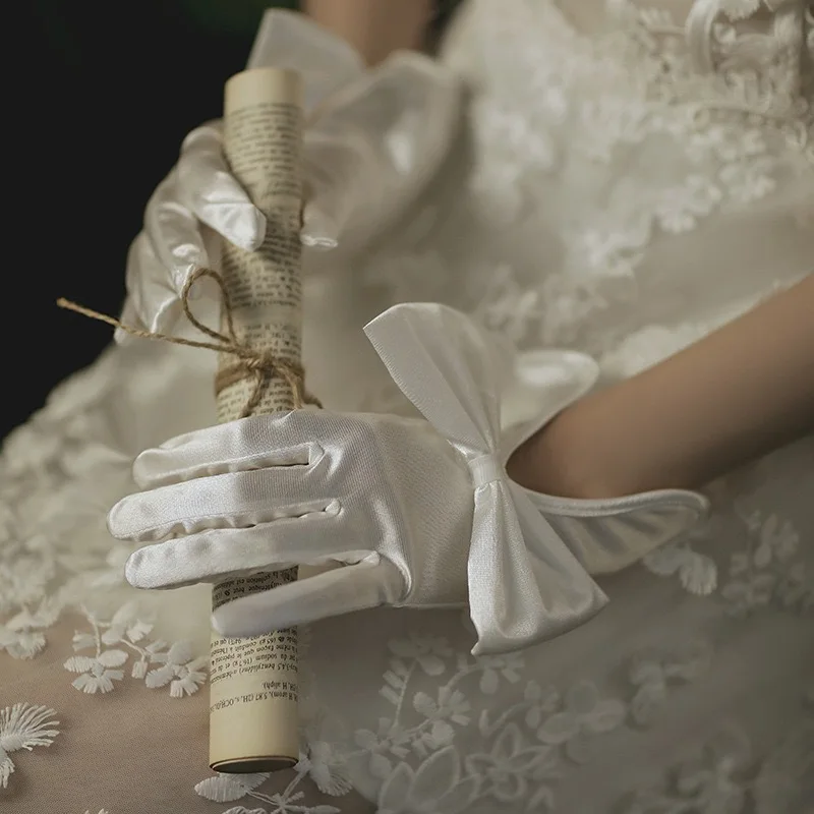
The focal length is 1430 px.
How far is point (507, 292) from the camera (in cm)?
59.0
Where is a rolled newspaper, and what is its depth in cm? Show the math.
Position in the image: (271, 333)
Edge pixels: (250, 770), (266, 68)
Span in pixels = sqrt((266 - 250)^2 + (770 - 68)^2) = 702 px
Physical span: about 25.2 cm
Distance = focal length * physical span / span in pixels = 1430 * 25.2 / 702 = 51.3 cm
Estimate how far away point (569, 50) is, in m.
0.593
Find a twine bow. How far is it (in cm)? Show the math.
Position in the image: (222, 344)
Edge pixels: (61, 297), (320, 405)
Span in pixels = sqrt((320 - 61)^2 + (405 - 297)^2) = 281 px
Physical span: about 9.7 cm
Distance = focal length * physical span / span in pixels = 1430 * 9.7 / 281 = 49.4 cm
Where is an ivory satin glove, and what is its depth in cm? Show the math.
Position in the image: (393, 500)
Edge pixels: (112, 512), (698, 496)
Span in pixels = sqrt((698 - 112)^2 + (512 - 496)^2) = 586 px
Physical span: about 19.2 cm
Distance = focal length * physical span / span in pixels = 1430 * 19.2 / 586 = 46.9 cm
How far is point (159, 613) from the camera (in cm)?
49.6
